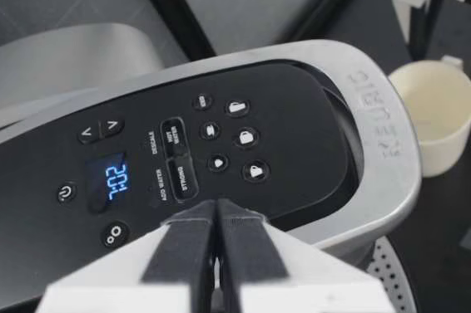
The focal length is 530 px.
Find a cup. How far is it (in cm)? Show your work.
Position in the image: (433, 89)
Endpoints: (423, 60), (457, 159)
Size in pixels = √((457 - 423)² + (159 - 60)²) = 105 px
Real size ≈ 8.7 cm
Depth = focal length · real size / size in pixels = 530 · 8.7 / 105 = 43.9 cm
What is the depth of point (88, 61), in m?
0.271
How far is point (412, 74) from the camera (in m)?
0.420
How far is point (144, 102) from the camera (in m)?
0.230
